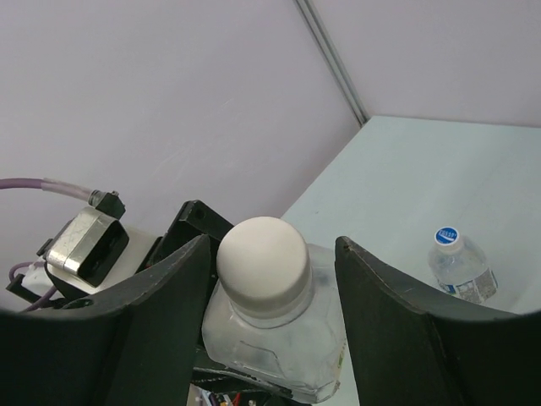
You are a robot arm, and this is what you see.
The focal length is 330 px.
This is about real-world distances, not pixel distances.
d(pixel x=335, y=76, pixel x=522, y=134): 51.3 cm
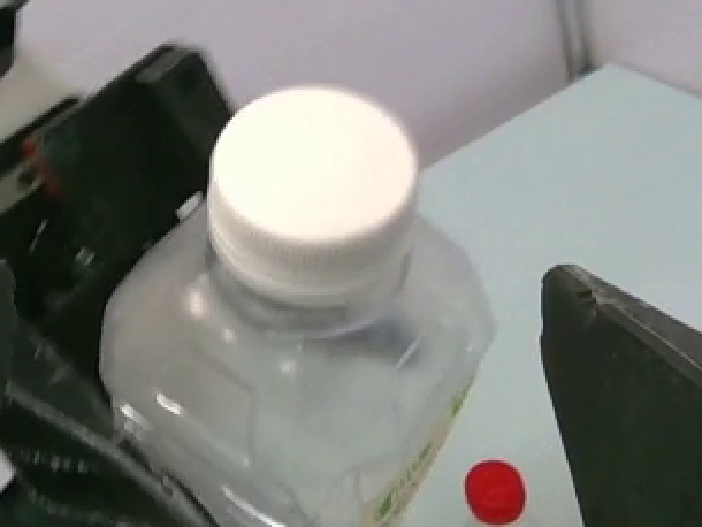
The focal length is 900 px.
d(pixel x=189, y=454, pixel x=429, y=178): 83.9 cm
